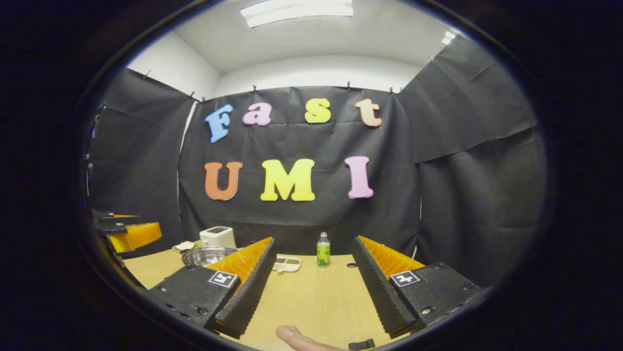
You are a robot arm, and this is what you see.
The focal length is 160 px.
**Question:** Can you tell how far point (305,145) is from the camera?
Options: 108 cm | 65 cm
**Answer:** 108 cm

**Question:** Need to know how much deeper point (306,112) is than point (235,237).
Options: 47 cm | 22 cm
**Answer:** 22 cm

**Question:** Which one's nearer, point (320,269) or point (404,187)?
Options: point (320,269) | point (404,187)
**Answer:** point (320,269)

